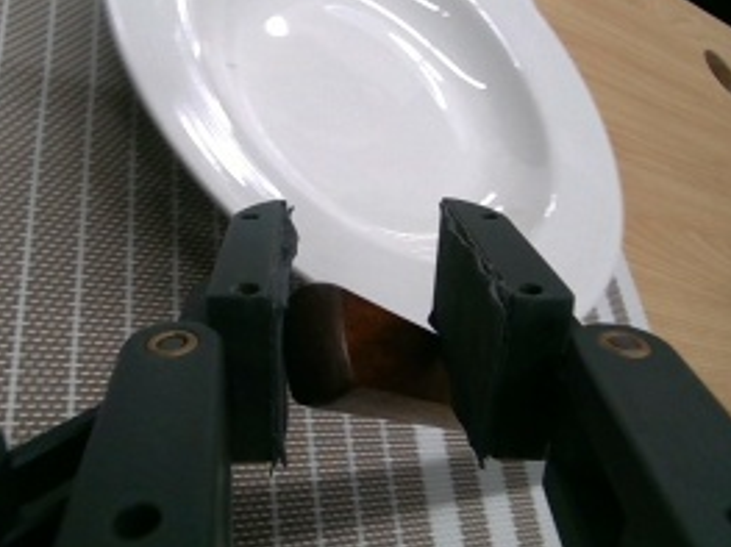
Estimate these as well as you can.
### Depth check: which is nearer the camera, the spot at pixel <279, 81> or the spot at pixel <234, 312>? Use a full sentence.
Between the spot at pixel <279, 81> and the spot at pixel <234, 312>, the one that comes first in depth is the spot at pixel <234, 312>.

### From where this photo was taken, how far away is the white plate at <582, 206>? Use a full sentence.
The z-distance from the camera to the white plate at <582, 206> is 239mm.

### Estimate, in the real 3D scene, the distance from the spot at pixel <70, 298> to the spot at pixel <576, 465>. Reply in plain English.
Straight-line distance, the spot at pixel <70, 298> to the spot at pixel <576, 465>: 123mm.

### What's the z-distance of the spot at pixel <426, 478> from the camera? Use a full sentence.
As far as I can tell, the spot at pixel <426, 478> is 185mm from the camera.

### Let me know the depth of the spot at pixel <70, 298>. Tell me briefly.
The depth at the spot at pixel <70, 298> is 147mm.

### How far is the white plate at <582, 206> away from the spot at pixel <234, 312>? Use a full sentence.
The estimated distance from the spot at pixel <234, 312> to the white plate at <582, 206> is 193mm.

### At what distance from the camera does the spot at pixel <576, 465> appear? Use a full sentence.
The spot at pixel <576, 465> has a depth from the camera of 79mm.

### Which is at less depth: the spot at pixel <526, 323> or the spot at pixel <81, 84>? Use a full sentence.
In the depth comparison of the spot at pixel <526, 323> and the spot at pixel <81, 84>, the closer one is the spot at pixel <526, 323>.

